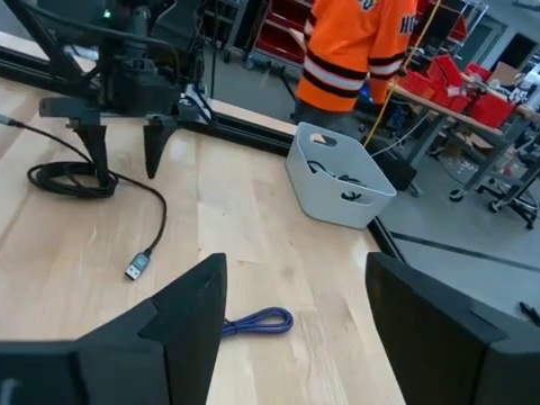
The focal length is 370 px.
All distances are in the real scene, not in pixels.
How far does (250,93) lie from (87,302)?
3.441 meters

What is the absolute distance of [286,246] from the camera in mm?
490

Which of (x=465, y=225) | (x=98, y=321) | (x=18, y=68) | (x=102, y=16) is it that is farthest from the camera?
(x=465, y=225)

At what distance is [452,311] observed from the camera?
0.069 meters

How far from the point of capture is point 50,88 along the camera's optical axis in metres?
0.563

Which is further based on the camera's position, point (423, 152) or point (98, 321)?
point (423, 152)

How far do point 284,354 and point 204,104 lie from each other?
0.470 meters

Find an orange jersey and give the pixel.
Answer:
[360,46]

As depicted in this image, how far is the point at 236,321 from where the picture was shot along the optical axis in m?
0.359

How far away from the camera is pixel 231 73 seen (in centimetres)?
386.5

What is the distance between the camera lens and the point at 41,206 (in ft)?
1.228

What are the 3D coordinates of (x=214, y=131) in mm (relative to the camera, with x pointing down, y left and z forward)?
(-129, 101, 660)

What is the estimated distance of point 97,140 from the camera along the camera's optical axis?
40.0 centimetres

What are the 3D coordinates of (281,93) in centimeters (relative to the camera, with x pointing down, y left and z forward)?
(-117.3, -12.5, 395.5)

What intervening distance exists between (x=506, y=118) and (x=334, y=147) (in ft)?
9.739

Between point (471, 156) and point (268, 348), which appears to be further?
point (471, 156)

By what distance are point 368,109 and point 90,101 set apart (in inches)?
136.36

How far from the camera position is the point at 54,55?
0.545 meters
